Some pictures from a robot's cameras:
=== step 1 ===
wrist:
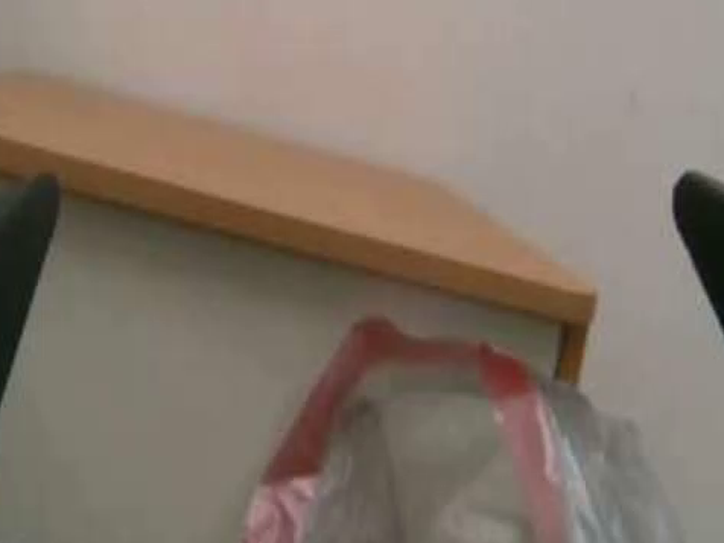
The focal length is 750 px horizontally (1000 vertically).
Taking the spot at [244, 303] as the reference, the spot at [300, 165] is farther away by 192 millimeters.
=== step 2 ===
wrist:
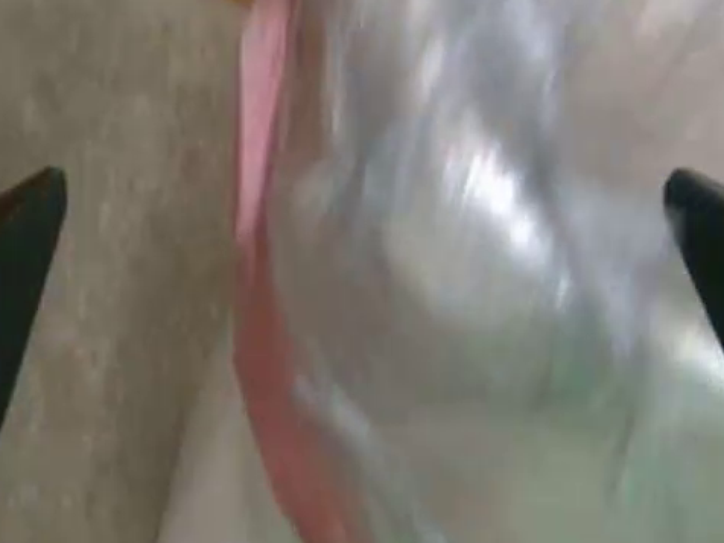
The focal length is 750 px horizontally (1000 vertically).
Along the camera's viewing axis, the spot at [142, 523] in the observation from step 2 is 374 millimeters out.
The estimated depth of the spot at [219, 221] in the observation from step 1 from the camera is 354 millimeters.
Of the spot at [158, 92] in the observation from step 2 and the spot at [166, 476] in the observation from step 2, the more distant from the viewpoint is the spot at [158, 92] in the observation from step 2.
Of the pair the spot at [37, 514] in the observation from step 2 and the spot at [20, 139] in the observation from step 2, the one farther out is the spot at [20, 139] in the observation from step 2.
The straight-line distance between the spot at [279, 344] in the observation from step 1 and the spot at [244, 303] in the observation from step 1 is 24 millimeters.
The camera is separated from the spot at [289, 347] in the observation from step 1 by 387 millimeters.
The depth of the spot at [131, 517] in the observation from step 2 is 372 millimeters.
